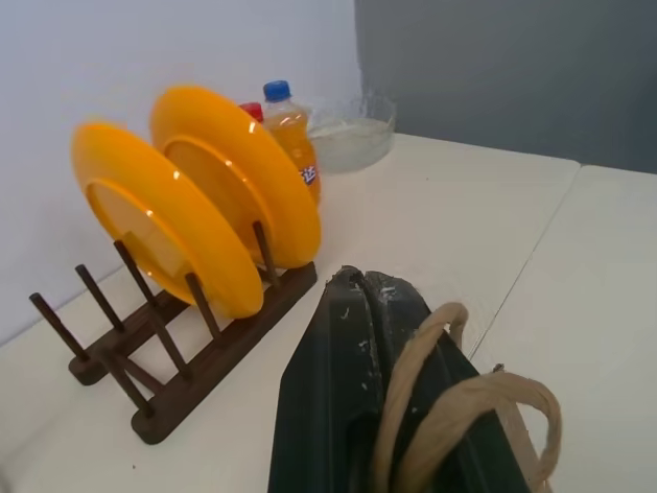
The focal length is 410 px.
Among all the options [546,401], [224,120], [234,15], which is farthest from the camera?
[234,15]

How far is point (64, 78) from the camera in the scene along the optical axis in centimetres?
38.7

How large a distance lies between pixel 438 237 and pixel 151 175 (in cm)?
29.3

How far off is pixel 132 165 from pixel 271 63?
1.242ft

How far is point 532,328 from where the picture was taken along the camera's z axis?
32.7cm

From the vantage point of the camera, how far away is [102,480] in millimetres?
283

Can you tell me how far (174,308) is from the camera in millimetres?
393

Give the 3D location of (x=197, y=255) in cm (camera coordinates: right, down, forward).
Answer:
(-8.4, 0.6, 26.5)

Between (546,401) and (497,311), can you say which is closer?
(546,401)

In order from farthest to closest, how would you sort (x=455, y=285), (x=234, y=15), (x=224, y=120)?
(x=234, y=15) > (x=455, y=285) > (x=224, y=120)

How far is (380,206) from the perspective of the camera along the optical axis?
0.500 metres

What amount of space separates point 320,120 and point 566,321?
0.472m

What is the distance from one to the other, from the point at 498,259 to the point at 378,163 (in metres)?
0.256

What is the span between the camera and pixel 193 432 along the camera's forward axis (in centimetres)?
30.3

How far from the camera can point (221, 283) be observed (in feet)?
0.936

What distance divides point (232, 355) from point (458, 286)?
0.680 ft

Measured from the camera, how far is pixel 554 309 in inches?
13.25

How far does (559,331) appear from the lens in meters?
0.319

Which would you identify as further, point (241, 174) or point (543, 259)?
point (543, 259)

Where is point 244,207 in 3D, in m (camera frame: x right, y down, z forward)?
(-0.064, -0.030, 0.318)

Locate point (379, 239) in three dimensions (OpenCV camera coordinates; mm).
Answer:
(55, -7, 448)

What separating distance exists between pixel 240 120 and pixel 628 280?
1.122 feet

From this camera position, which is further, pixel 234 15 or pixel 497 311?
pixel 234 15
